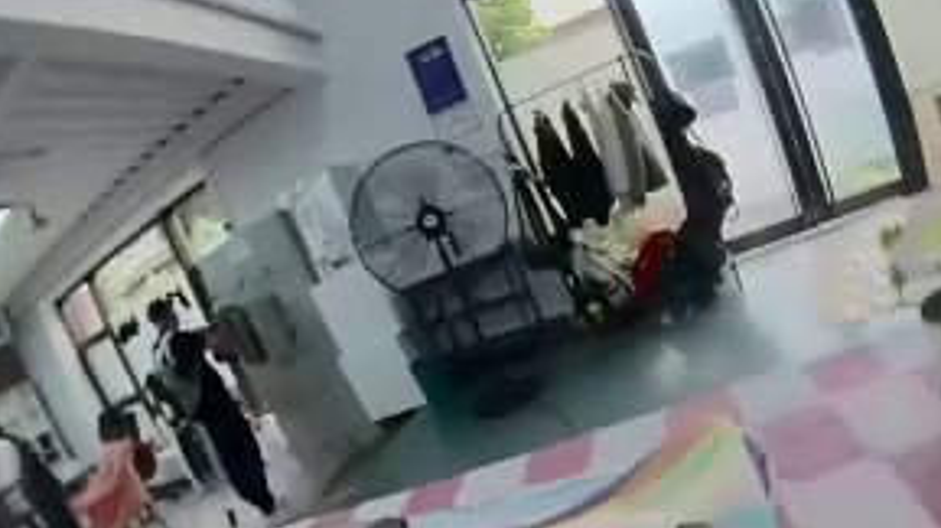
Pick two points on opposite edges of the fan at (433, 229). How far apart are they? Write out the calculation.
Actual size ≈ 127.4 cm
Edges: (398, 147), (488, 357)
Size in pixels = sqrt((488 - 398)^2 + (357 - 147)^2) = 228 px
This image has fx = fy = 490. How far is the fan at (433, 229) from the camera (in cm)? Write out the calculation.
Depth = focal length * actual size / size in pixels = 490 * 127.4 / 228 = 273.8 cm
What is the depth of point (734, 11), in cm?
292.8
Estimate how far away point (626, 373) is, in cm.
235.2
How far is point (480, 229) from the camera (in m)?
2.825
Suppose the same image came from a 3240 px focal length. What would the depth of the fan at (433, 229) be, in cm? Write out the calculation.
Depth = focal length * actual size / size in pixels = 3240 * 127.4 / 228 = 1810.4 cm
